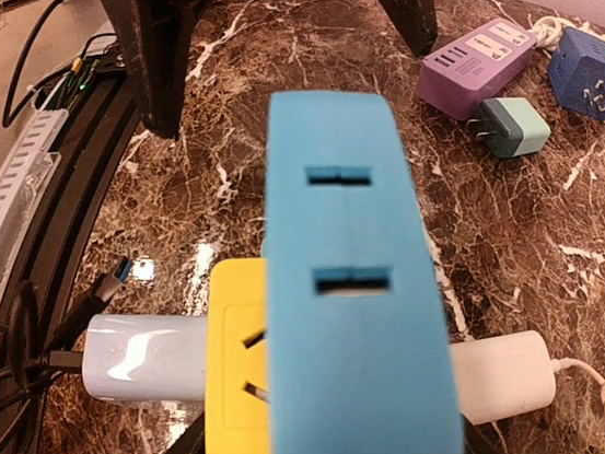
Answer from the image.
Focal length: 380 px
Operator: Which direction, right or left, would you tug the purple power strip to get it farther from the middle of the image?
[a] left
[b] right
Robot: [b] right
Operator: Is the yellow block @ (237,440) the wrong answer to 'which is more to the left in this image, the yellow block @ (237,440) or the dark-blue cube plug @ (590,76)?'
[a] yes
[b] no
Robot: [b] no
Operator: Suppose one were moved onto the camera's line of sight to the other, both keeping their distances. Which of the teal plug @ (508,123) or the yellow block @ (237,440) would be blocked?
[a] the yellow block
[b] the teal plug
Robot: [b] the teal plug
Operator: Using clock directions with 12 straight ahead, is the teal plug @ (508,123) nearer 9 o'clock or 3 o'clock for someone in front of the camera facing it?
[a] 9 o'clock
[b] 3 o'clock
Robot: [a] 9 o'clock
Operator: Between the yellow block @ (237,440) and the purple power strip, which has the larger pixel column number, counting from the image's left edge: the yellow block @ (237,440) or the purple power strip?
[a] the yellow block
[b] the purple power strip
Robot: [b] the purple power strip
